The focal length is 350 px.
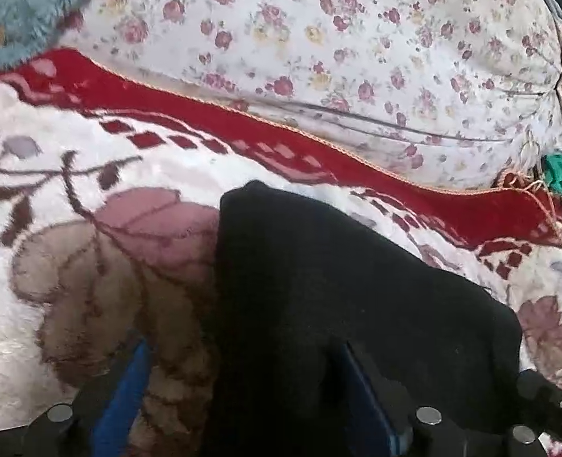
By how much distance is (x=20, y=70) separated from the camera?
0.223 m

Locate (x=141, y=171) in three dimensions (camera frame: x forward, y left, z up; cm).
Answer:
(22.6, 9.5, 4.1)

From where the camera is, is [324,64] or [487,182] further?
[487,182]

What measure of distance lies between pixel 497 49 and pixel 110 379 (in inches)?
28.91

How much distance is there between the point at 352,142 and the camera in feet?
1.562

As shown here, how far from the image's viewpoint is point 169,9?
0.329 meters

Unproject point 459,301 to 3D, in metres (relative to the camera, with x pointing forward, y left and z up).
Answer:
(0.185, -0.107, -0.040)

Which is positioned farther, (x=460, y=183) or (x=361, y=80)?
(x=460, y=183)

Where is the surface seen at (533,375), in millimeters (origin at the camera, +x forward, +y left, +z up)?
(173, -173, -91)

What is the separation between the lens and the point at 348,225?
0.169 meters

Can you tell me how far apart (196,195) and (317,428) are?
0.566 ft

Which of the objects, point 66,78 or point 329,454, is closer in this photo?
point 329,454

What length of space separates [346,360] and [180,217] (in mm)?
144

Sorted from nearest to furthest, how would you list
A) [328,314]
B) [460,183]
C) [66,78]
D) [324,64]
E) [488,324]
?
[328,314], [488,324], [66,78], [324,64], [460,183]

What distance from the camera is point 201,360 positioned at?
0.506 ft

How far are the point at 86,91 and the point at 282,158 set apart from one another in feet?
0.682

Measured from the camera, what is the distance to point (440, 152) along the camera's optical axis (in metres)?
0.524

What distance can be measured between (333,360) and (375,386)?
0.104 ft

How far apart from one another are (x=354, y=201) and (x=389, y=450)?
298 mm

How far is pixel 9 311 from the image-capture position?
118 mm

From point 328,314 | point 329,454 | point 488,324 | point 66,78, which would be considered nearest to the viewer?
point 329,454

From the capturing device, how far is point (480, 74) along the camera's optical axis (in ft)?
1.782

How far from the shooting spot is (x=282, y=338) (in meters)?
0.120
